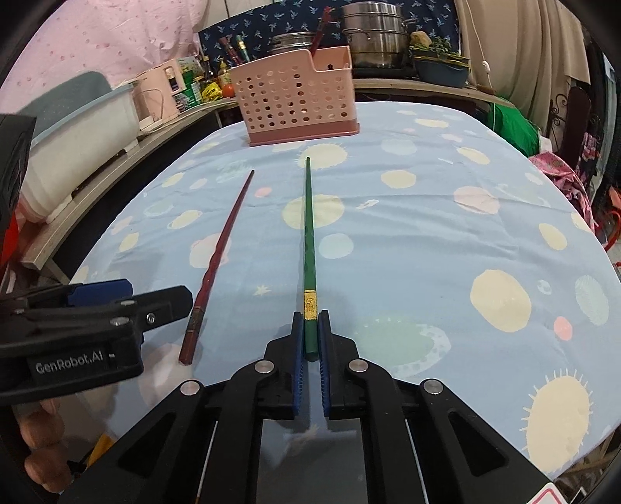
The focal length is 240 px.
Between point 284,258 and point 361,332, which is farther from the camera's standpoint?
point 284,258

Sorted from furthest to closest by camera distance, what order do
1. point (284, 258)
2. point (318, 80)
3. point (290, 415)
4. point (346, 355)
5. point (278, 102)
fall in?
1. point (278, 102)
2. point (318, 80)
3. point (284, 258)
4. point (346, 355)
5. point (290, 415)

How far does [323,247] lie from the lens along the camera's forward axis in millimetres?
173

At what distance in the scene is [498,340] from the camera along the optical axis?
9.9 centimetres

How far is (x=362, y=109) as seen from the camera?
1.436 feet

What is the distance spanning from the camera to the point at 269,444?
8.8cm

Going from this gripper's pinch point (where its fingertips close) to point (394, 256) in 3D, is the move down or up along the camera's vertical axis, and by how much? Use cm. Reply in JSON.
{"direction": "up", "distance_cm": 4.0}

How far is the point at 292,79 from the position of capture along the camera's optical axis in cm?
27.2

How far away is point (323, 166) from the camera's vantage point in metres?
0.260

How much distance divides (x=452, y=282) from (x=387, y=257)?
0.047 metres

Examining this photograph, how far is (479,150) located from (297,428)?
0.370 meters

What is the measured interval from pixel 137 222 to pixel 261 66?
0.288 metres

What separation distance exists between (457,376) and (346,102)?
1.150ft

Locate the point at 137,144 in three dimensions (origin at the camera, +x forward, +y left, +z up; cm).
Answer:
(46.0, 46.4, 30.9)

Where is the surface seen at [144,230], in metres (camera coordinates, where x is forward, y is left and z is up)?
(0.248, 0.210, 0.038)

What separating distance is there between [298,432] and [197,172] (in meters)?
0.375

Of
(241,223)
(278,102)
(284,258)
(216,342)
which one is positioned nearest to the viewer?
(216,342)

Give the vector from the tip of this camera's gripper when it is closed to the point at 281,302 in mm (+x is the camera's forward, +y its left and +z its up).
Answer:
(17, 20, 11)

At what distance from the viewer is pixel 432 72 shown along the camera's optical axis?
23.66 inches

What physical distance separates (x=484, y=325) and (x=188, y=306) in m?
0.172

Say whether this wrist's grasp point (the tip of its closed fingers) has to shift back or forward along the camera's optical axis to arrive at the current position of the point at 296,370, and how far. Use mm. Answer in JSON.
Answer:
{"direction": "back", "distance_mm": 53}

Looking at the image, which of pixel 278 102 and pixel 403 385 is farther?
pixel 278 102

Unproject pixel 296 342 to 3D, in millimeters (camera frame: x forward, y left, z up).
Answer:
(92, 6, -33)

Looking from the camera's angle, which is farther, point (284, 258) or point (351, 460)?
point (284, 258)

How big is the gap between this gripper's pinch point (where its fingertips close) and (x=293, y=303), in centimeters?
2.2

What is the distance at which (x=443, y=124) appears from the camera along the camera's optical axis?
1.079 ft

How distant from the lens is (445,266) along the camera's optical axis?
5.56 inches
